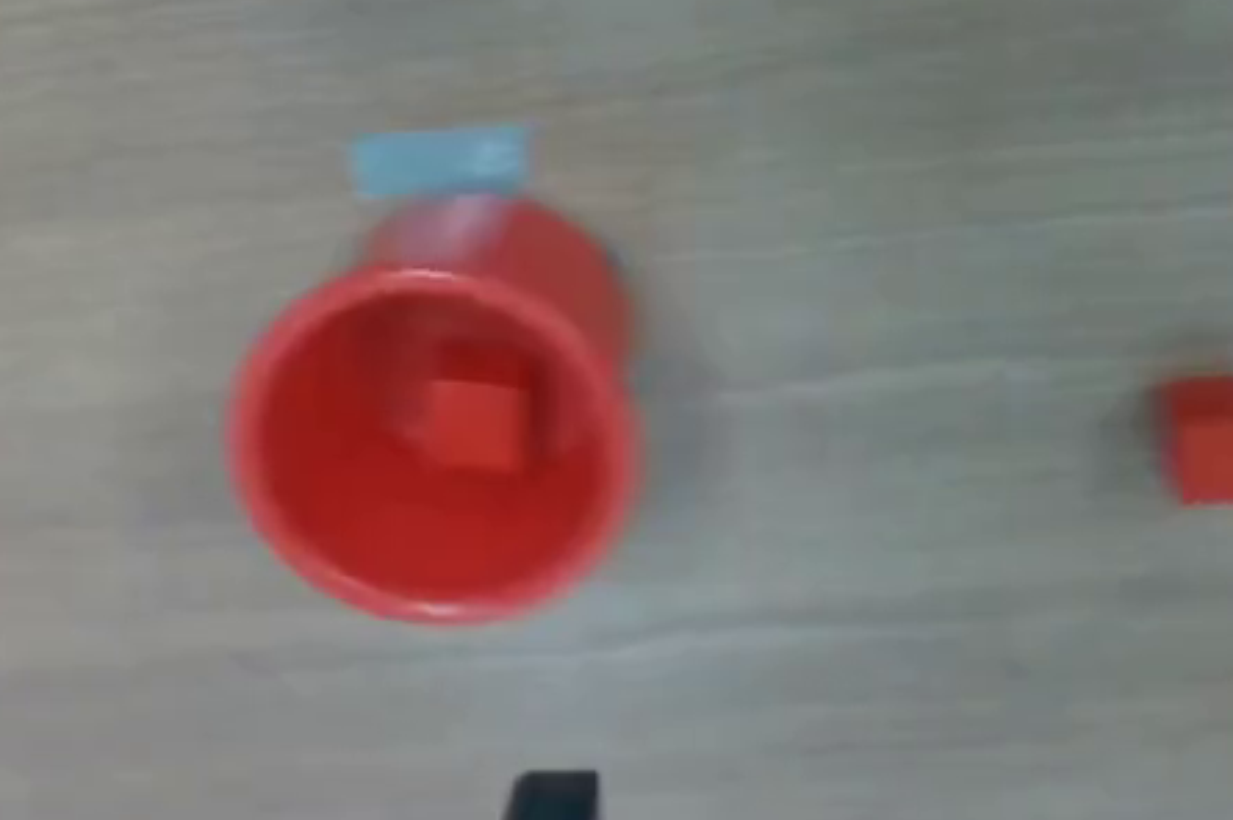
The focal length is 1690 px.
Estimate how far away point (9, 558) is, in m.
0.49
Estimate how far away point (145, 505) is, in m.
0.49
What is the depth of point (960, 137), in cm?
43.7
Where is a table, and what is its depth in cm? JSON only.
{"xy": [962, 112], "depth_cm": 43.4}
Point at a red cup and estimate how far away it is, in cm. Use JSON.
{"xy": [466, 419], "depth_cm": 44.3}
